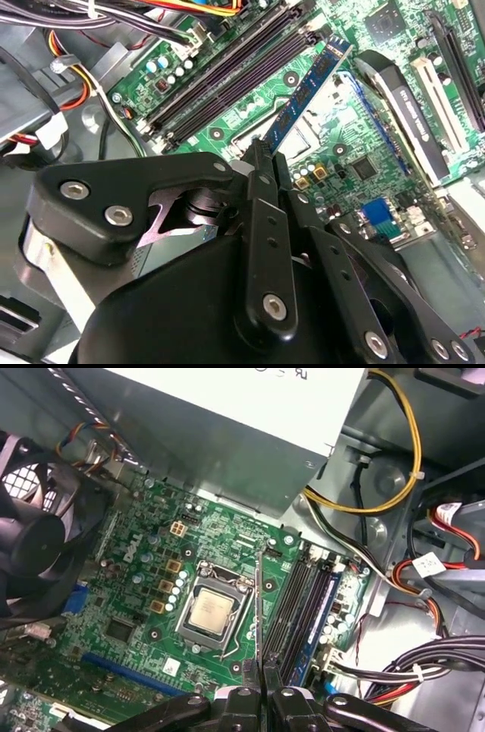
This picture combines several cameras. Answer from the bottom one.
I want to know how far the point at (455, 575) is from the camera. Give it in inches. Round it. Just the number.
7
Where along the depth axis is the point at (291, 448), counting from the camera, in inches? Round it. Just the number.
5
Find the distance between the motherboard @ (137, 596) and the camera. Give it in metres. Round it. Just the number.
0.26
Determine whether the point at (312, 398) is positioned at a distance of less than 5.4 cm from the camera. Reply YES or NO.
NO
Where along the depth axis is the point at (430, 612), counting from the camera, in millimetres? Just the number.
269
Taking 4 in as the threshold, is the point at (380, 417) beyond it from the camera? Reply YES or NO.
YES
